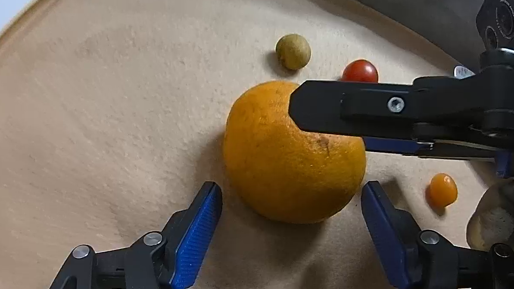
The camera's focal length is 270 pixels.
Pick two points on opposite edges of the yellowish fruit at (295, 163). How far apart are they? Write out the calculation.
Real span ≈ 6.5 cm
Endpoints: (230, 109), (345, 205)
Apparent span = √((345 − 230)² + (205 − 109)²) = 150 px
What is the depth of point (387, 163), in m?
0.189
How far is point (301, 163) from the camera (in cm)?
9.8
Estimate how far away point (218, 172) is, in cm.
13.0
